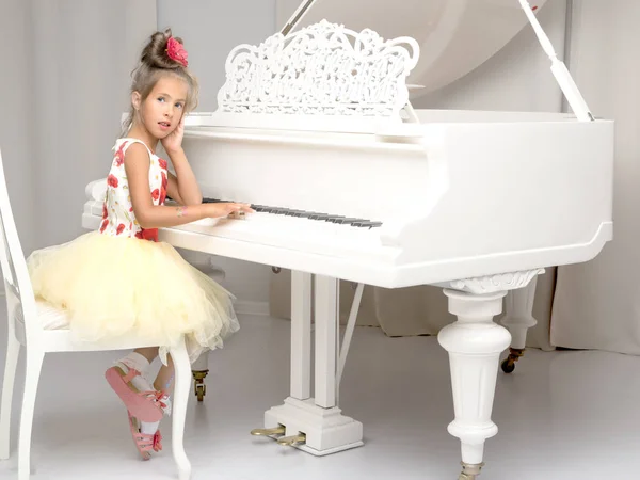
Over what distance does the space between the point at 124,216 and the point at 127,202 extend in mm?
40

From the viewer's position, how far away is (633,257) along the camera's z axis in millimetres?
4387

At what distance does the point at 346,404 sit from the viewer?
364cm

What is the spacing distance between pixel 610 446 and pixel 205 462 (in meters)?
1.23

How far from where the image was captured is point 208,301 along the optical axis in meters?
2.82

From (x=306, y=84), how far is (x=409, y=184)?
436 mm

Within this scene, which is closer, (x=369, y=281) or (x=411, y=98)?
(x=369, y=281)

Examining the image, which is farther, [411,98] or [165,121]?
[411,98]

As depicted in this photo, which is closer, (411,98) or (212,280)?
(212,280)

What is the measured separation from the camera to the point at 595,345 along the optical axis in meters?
4.52

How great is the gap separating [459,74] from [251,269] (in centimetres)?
162

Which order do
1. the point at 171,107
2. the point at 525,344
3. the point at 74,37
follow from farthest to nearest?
the point at 74,37 → the point at 525,344 → the point at 171,107

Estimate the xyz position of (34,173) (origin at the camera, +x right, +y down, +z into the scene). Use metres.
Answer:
(-1.48, -0.35, 5.52)

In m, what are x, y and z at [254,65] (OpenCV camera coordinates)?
(-0.19, -0.49, 3.01)

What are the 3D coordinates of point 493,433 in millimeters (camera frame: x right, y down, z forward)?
(436, 487, 2676)

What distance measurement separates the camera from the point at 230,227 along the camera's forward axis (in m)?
2.78

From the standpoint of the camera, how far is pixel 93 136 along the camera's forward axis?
5.37 m

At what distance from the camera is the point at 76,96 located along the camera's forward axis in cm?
537

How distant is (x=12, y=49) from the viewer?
5.43 meters

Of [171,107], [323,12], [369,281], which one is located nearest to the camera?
[369,281]

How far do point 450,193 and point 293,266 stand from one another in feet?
1.35

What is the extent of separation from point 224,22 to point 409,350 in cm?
185

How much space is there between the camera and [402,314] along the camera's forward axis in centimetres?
481
